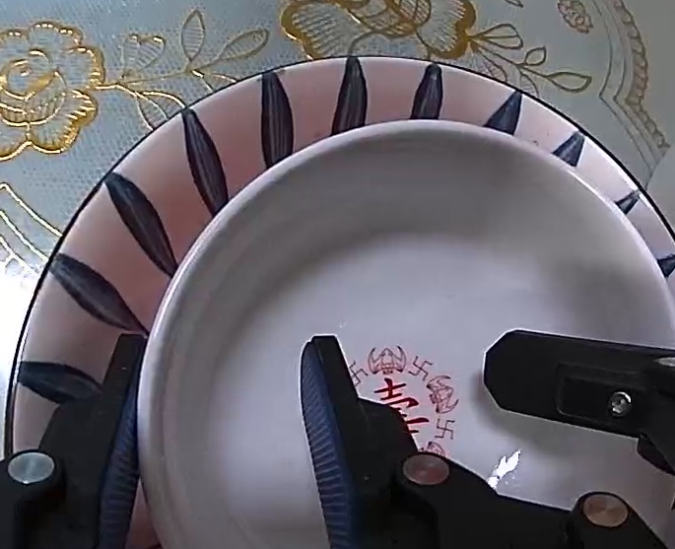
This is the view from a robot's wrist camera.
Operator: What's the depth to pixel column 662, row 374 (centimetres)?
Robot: 10.0 centimetres.
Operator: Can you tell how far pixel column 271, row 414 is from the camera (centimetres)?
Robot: 12.9 centimetres.
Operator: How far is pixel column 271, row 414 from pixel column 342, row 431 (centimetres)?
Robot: 4.0 centimetres.
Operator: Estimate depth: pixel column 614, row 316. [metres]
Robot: 0.138 metres.
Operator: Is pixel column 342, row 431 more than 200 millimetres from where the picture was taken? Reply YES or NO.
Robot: NO.
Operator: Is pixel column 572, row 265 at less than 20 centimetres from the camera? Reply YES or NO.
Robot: YES.
